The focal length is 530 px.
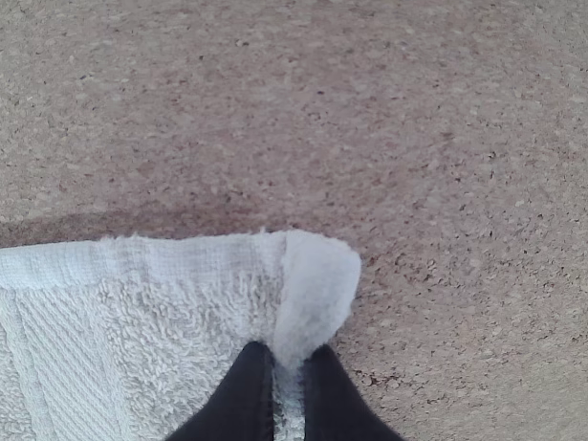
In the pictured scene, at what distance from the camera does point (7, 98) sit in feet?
0.304

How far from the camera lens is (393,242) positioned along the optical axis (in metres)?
0.100

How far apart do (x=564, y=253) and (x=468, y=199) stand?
28mm

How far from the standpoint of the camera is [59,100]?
9.3 centimetres

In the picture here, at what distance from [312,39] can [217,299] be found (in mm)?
52

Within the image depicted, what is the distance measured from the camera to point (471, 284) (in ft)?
0.335

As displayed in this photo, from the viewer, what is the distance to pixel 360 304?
0.336 feet

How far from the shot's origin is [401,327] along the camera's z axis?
0.340 ft

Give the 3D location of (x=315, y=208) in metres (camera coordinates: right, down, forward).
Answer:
(0.004, -0.002, 0.098)

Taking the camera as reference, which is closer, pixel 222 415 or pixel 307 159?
pixel 222 415

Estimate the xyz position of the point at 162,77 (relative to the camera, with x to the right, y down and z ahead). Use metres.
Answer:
(-0.025, -0.027, 0.093)

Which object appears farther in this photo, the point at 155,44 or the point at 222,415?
the point at 155,44

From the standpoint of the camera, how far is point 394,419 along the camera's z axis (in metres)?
0.108

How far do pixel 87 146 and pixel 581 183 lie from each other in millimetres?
103

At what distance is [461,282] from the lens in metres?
0.102

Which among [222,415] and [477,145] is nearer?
[222,415]

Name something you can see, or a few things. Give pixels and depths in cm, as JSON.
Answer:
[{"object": "pinched cloth", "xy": [315, 281], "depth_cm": 9.7}]
